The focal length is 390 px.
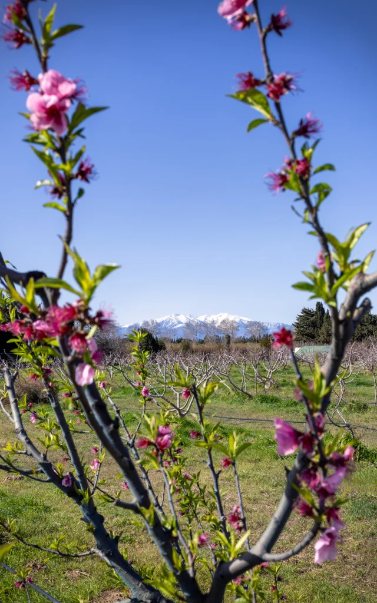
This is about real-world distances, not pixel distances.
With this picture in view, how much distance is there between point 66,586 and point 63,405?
27.2ft

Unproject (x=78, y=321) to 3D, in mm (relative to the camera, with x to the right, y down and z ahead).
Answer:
(-258, 47, 903)

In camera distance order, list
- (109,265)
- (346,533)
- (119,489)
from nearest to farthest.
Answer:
(109,265) → (346,533) → (119,489)

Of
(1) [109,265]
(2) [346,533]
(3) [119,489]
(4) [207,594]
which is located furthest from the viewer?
(3) [119,489]

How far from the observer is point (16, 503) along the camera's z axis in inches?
229

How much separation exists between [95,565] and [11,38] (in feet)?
16.5

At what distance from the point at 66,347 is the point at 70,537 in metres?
5.14

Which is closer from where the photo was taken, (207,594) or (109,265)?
(109,265)

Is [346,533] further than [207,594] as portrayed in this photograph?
Yes

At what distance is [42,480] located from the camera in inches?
73.7

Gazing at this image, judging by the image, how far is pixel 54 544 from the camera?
7.64 feet

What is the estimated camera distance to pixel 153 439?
126cm

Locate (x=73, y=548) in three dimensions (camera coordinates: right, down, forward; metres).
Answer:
(-1.31, 2.82, 4.41)

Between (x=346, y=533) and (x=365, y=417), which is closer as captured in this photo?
(x=346, y=533)

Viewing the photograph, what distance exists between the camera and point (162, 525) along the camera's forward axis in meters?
1.21

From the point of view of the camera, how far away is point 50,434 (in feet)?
8.28

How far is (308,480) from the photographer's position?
34.9 inches

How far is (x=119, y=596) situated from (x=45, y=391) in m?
3.16

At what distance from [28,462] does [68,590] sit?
15.3ft

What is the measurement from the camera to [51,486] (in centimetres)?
690

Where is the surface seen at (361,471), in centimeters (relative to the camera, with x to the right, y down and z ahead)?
(314, 309, 700)

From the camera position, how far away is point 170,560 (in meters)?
1.11

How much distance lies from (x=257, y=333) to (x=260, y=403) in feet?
148
